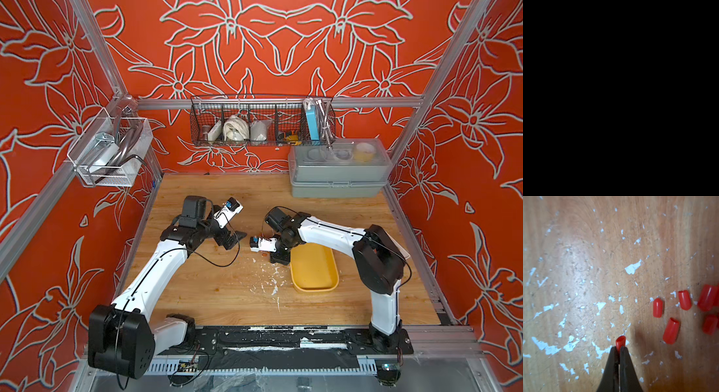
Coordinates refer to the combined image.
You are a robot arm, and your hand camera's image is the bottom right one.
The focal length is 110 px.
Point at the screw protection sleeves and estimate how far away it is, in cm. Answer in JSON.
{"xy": [706, 297], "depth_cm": 10.5}
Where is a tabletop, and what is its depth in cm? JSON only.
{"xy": [577, 275], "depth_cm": 12.4}
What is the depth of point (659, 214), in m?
0.108
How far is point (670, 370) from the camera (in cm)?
12.4
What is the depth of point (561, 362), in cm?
13.8
